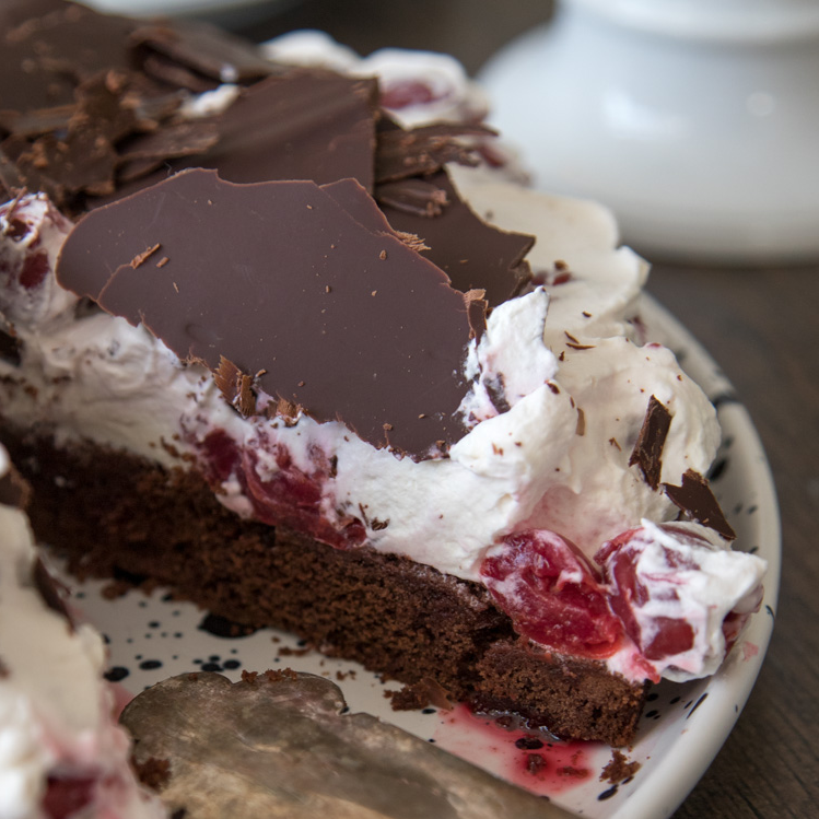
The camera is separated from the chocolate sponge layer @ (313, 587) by 29.8 cm.
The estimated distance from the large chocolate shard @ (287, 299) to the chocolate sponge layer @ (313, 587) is 4.1 cm.
